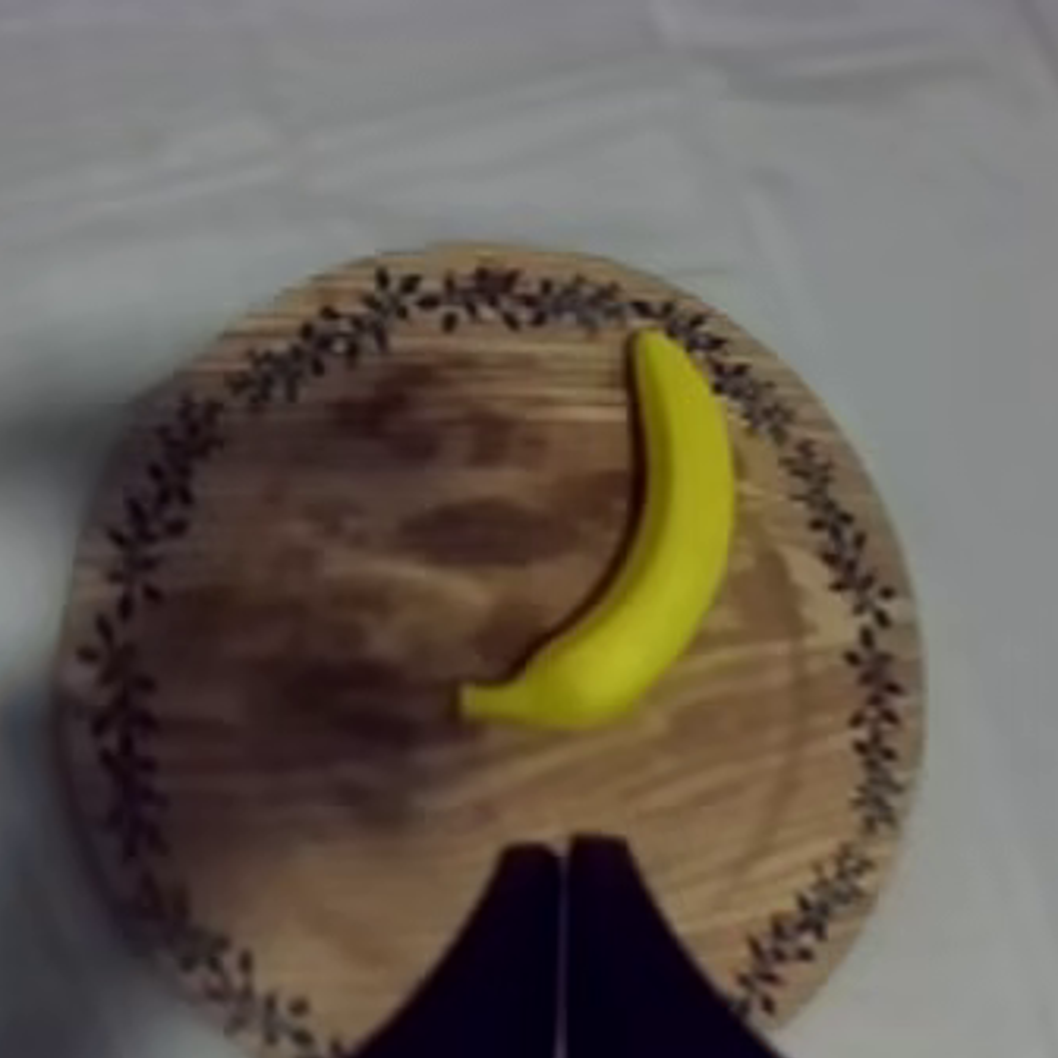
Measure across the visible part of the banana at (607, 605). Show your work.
Actual size ~ 12.8 cm
Edges: (547, 730), (711, 390)
Size in the image = sqrt((711 - 547)**2 + (730 - 390)**2) = 377 px
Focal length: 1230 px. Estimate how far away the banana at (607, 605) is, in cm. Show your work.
Depth = focal length * actual size / size in the image = 1230 * 12.8 / 377 = 41.8 cm
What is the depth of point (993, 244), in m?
0.509
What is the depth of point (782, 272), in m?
0.470
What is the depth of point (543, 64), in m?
0.446
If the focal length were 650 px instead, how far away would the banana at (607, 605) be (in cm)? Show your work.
Depth = focal length * actual size / size in the image = 650 * 12.8 / 377 = 22.1 cm
